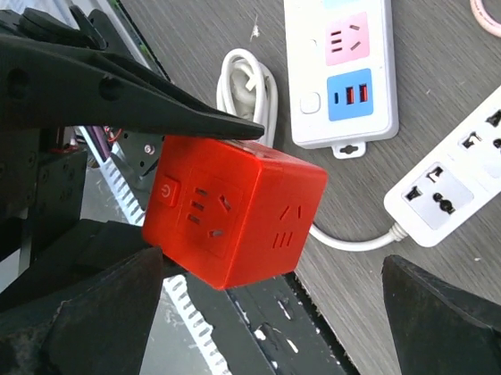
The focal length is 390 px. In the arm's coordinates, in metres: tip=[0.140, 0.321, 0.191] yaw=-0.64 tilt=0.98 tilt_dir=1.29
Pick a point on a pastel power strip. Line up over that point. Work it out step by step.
Pastel power strip: pixel (338, 30)
Spot straight below the gripper: (380, 239)
Offset right in the picture ≈ -0.022 m
Offset up in the picture ≈ 0.155 m
Picture right, in the arm's axes = (cos(yaw), sin(yaw)) = (cos(-0.64), sin(-0.64)) = (0.802, -0.597)
Picture up, in the arm's axes = (-sin(yaw), cos(yaw)) = (0.597, 0.802)
Move = offset right * picture right + offset up * picture up = -0.022 * (0.802, -0.597) + 0.155 * (0.597, 0.802) = (0.075, 0.137) m
New position = tip + move = (0.140, 0.321) + (0.075, 0.137) = (0.215, 0.458) m
Length of the move = sqrt(0.075^2 + 0.137^2) = 0.156 m
Lined up already (within 0.02 m)? 0.156 >= 0.02, so no
